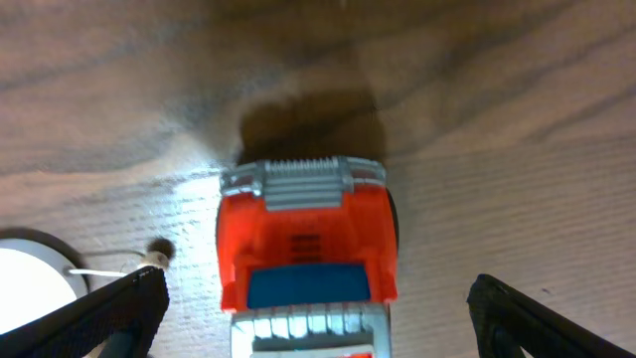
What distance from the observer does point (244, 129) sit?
0.12 meters

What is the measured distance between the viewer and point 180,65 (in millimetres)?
114

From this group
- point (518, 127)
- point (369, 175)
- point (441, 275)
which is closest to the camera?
point (369, 175)

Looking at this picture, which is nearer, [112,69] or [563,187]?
[112,69]

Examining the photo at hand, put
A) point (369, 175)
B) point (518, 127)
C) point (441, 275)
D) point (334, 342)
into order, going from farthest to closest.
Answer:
point (441, 275) > point (518, 127) > point (369, 175) > point (334, 342)

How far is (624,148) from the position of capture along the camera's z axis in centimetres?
13.4

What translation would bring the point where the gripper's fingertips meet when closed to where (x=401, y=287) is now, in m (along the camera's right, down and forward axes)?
(0.043, 0.019, 0.064)

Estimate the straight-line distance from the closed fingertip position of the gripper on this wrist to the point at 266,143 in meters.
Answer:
0.06

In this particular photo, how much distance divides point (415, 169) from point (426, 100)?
0.092 ft

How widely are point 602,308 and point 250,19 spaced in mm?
222

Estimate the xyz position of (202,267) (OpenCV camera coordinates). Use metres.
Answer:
(-0.052, 0.041, 0.148)

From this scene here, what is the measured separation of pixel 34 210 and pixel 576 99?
225 millimetres

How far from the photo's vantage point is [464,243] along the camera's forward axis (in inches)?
5.88

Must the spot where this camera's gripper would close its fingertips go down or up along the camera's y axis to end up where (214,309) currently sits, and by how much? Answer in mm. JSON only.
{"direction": "down", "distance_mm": 30}

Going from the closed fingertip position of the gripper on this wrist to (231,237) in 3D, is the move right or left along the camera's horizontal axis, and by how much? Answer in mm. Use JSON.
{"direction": "left", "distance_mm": 25}

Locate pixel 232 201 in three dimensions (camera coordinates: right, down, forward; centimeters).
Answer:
(-2.5, 0.7, 9.9)

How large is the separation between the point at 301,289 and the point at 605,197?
0.15 m

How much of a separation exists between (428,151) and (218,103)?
8.5 cm

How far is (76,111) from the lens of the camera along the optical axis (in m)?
0.12

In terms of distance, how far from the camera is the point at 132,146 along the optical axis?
12.5 centimetres

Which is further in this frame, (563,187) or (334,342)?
(563,187)

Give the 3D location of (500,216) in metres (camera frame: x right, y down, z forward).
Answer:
(0.083, 0.017, 0.144)

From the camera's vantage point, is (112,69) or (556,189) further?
(556,189)

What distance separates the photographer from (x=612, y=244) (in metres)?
0.15

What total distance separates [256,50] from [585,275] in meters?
0.19

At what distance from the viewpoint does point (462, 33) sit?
11.3cm

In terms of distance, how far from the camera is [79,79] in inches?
4.51
